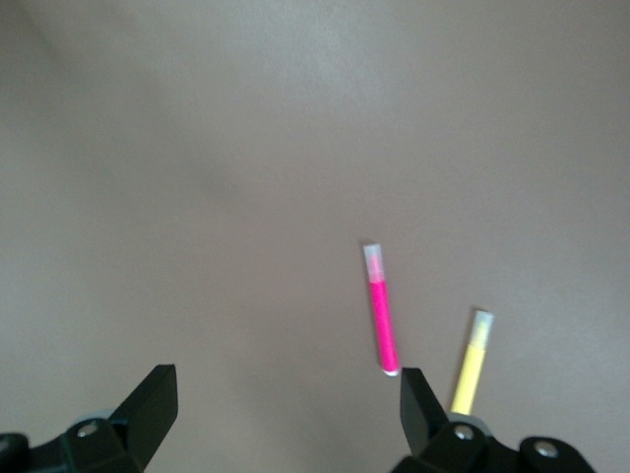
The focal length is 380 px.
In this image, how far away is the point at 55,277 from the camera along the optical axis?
40.2 cm

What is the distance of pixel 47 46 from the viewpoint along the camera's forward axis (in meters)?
0.372

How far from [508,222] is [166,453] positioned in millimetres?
434

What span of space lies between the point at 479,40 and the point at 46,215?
0.459m

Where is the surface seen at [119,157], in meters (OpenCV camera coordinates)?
(-0.199, -0.081, 0.380)

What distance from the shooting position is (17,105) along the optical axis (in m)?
0.382

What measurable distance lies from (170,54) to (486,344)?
0.417 m

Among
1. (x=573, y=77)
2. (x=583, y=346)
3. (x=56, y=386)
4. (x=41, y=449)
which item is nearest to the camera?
(x=41, y=449)

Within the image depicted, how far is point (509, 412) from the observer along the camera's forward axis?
38.2 cm

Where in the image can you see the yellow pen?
(471, 362)

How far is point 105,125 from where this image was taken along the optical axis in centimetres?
37.7

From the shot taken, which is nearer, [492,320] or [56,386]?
[492,320]

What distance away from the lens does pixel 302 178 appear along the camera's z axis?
36.9cm

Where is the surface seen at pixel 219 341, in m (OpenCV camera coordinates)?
(-0.103, 0.108, 0.396)

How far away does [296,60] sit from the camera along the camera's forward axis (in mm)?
355

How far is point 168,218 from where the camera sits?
0.384 m

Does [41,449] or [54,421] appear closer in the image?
[41,449]

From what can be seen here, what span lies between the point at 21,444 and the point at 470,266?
1.148ft

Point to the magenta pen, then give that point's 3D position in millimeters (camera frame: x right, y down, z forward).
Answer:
[381, 309], at (63, 70, 373)
